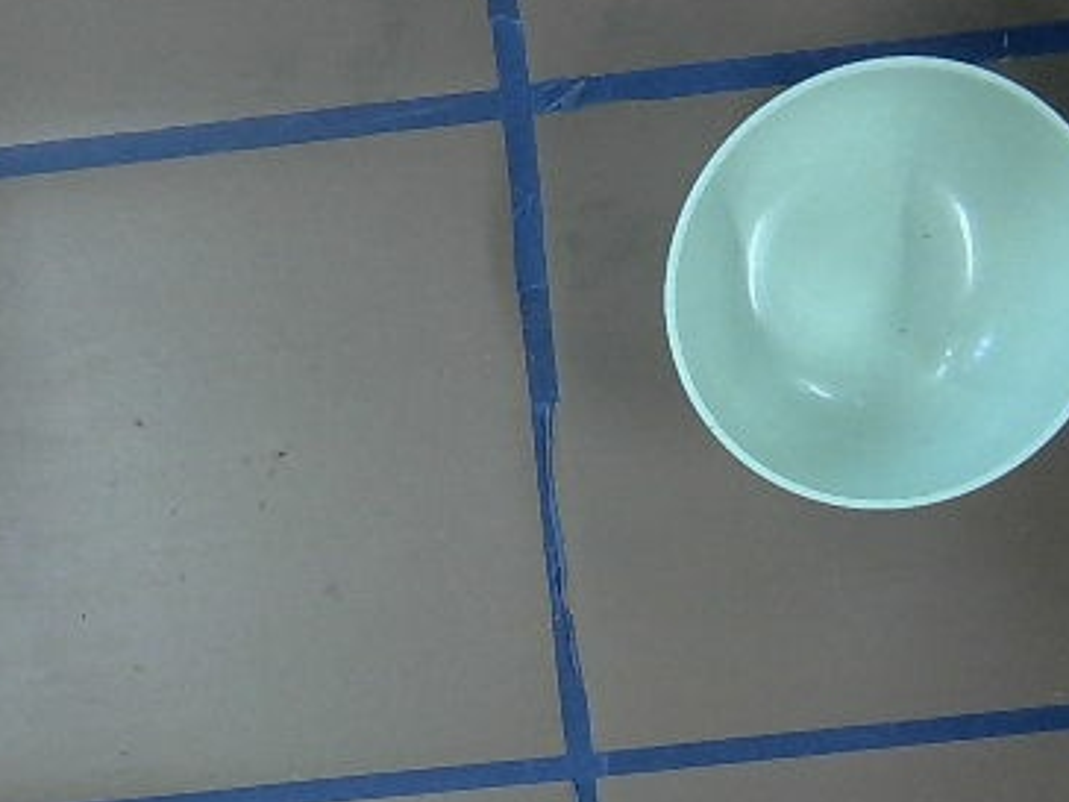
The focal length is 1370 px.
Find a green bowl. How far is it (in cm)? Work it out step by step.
Pixel: (897, 254)
Opposite edges: (892, 60), (892, 506)
Span in pixels = 506 − 60 = 446 px
Actual span ≈ 13.3 cm
Depth = focal length × actual span / span in pixels = 1370 × 13.3 / 446 = 40.9 cm
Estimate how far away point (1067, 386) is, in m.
0.41
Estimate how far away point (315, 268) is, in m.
0.46
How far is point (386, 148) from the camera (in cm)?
44.9
